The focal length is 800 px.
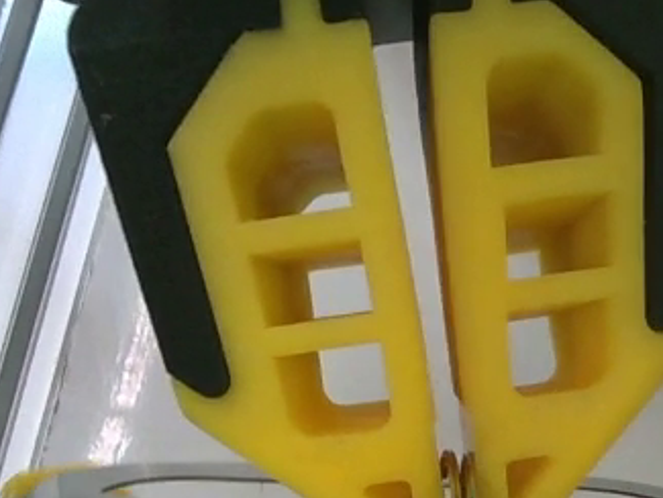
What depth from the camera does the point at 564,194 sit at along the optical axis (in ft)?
0.251

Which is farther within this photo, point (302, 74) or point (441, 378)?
point (441, 378)

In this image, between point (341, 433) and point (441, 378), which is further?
point (441, 378)

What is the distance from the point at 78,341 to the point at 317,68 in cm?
21.9

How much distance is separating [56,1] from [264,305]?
0.262 metres

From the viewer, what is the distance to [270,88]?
0.076 meters

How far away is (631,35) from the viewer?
0.240ft

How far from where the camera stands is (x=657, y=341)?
3.11 inches

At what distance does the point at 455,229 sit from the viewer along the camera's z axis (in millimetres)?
78

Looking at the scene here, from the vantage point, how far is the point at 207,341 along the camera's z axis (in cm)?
8.1

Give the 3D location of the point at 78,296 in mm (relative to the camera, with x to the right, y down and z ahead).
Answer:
(-82, 17, 279)

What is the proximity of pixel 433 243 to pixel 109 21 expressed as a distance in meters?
0.205

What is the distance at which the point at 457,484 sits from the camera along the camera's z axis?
8.6cm

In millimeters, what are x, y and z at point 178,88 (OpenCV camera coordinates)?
(-13, -14, 77)

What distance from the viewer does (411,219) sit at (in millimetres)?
278

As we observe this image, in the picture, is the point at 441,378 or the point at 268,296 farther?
the point at 441,378

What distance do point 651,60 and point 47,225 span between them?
247 mm

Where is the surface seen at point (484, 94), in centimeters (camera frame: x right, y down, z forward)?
(1.4, -1.4, 7.5)

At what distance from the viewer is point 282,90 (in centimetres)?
7.6

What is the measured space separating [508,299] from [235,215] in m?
0.028
